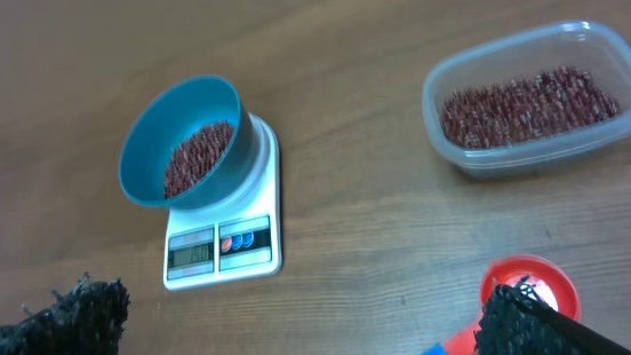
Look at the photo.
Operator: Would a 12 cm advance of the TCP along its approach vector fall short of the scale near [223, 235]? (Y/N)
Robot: Y
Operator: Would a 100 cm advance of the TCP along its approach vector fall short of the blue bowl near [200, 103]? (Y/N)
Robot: N
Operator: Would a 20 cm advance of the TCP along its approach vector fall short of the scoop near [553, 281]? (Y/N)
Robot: N
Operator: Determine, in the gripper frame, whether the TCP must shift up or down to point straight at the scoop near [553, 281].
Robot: Down
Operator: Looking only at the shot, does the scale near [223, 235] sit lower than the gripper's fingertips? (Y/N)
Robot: N
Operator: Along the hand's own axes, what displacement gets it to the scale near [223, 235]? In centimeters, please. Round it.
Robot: 10 cm to the left; 18 cm down; 28 cm forward
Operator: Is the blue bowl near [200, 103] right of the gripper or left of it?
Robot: Left
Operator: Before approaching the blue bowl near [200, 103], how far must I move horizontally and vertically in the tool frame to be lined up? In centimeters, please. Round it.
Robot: 14 cm to the left; 5 cm down
